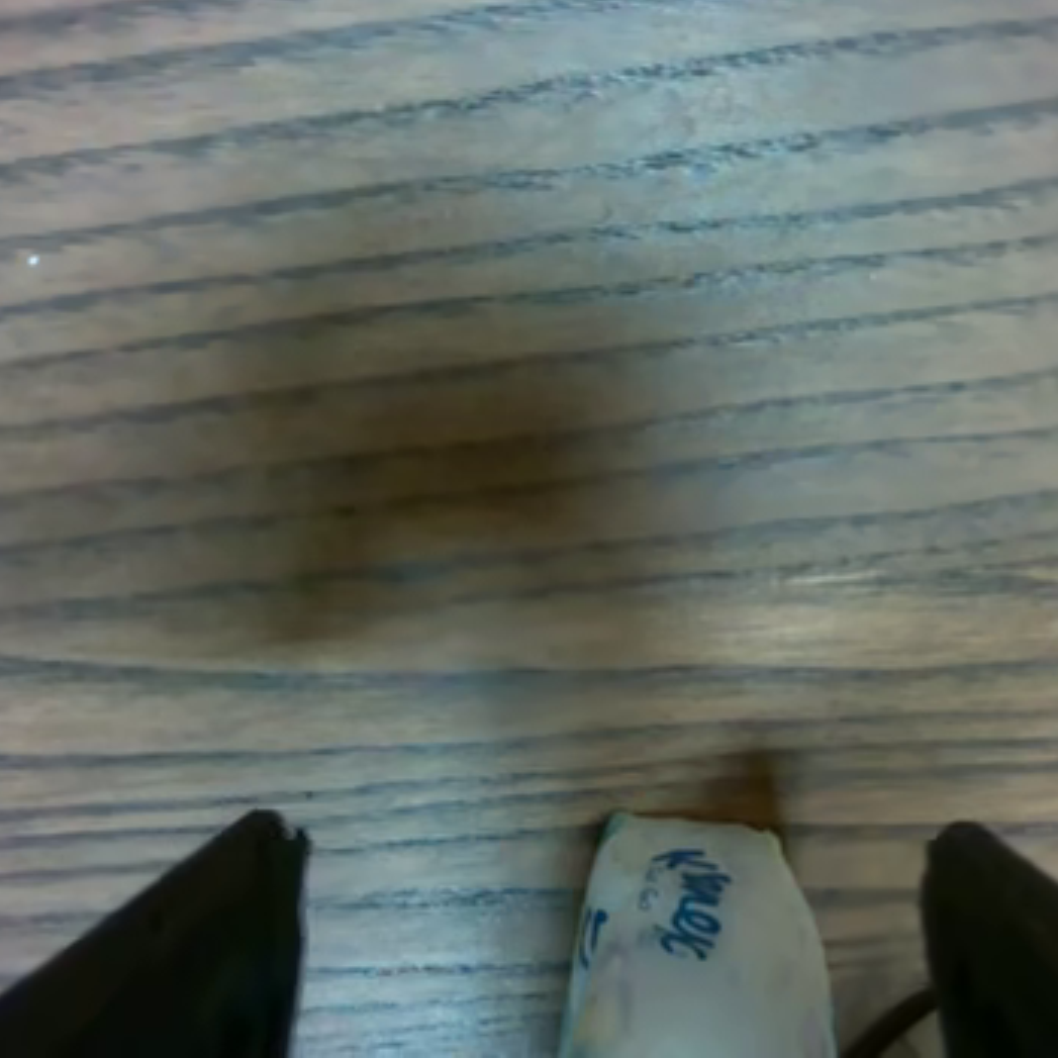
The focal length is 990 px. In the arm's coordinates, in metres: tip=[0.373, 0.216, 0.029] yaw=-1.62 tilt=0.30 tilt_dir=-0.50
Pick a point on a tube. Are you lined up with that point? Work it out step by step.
Tube: at (692, 944)
Where the gripper would land: (601, 734)
Error right in the image ~ 0.005 m
Error up in the image ~ -0.010 m
Image right, in the arm's axes = (cos(yaw), sin(yaw)) = (cos(-1.62), sin(-1.62)) = (-0.049, -0.999)
Image up, in the arm's axes = (-sin(yaw), cos(yaw)) = (0.999, -0.049)
Move = error right * image right + error up * image up = 0.005 * (-0.049, -0.999) + (-0.010) * (0.999, -0.049) = (-0.010, -0.005) m
Goal = tip + move = (0.373, 0.216) + (-0.010, -0.005) = (0.363, 0.211) m
Distance to move = sqrt((-0.010)**2 + (-0.005)**2) = 0.011 m
Lined up (within 0.02 m)? 0.011 < 0.02, so yes
